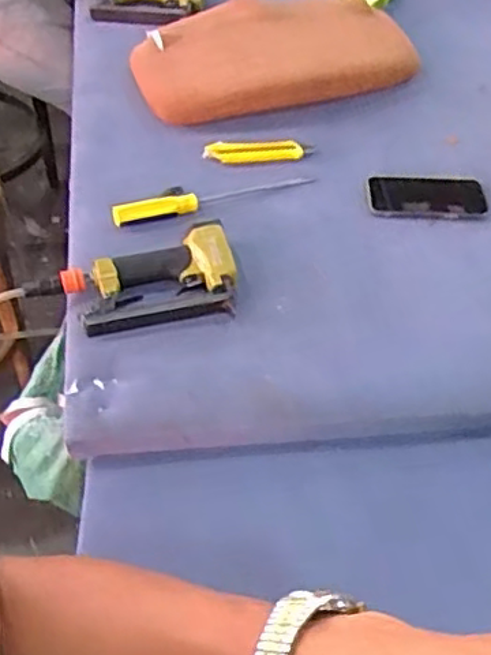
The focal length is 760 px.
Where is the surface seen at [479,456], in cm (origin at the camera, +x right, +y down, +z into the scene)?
(26.0, 14.4, 85.9)

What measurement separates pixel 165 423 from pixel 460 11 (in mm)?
1039

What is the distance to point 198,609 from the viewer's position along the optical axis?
34.7 centimetres

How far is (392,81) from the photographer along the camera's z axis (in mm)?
1250

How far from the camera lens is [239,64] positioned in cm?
119.5

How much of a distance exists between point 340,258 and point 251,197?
0.571 ft

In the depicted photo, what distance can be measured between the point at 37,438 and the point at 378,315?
0.52m

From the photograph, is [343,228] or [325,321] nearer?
[325,321]

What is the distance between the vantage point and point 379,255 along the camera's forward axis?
1009 mm

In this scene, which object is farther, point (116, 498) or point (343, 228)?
point (343, 228)

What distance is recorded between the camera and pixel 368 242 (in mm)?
1026

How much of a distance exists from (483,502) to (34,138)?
6.954 feet

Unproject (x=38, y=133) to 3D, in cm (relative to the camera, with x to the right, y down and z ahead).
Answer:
(-68.6, -64.4, 252.8)

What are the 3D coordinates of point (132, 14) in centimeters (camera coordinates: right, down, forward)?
(-21.5, -59.4, 146.4)

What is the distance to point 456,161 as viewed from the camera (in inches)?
45.75

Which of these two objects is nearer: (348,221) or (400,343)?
(400,343)

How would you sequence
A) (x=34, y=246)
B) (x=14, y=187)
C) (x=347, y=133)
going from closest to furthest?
(x=347, y=133) → (x=34, y=246) → (x=14, y=187)

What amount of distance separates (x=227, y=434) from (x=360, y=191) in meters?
0.41

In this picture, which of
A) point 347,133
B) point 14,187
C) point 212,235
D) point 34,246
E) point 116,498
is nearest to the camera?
point 116,498

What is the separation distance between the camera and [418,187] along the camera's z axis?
110.3cm

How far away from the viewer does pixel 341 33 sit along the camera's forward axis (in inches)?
48.96

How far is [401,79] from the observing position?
1254 millimetres

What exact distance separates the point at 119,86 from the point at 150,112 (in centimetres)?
9.3
